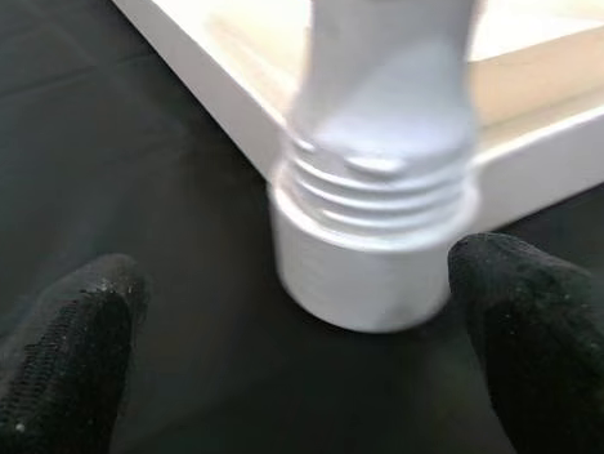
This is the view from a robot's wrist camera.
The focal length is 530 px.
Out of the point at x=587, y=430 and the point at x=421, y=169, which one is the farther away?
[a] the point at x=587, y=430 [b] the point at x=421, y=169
[b]
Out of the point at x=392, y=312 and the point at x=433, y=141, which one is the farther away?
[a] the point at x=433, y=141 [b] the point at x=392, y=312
[b]
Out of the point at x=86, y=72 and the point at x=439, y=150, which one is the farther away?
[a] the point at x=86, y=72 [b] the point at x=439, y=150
[a]
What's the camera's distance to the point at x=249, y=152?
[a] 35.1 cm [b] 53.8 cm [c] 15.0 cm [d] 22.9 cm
[d]
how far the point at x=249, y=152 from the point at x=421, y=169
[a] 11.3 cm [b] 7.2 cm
[a]
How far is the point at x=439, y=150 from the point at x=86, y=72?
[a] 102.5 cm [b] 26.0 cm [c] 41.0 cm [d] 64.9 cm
[b]
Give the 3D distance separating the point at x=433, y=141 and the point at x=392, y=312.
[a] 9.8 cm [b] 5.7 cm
[b]
